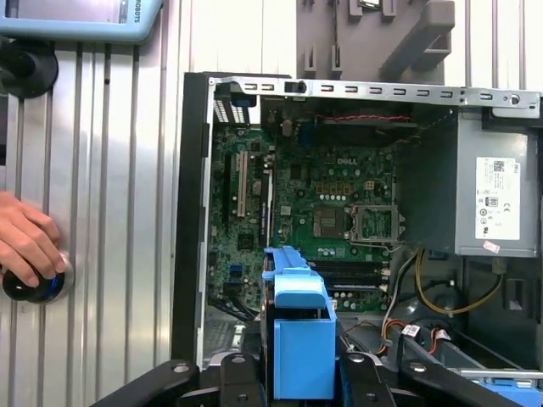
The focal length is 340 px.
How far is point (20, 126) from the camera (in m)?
0.47
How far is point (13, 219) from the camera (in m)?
0.42
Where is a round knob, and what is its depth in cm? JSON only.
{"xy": [49, 290], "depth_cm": 43.4}
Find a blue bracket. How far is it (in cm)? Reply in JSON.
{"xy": [304, 342], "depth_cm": 11.3}
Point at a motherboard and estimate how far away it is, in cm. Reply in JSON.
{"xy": [319, 199], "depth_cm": 45.5}
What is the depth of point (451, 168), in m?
0.33
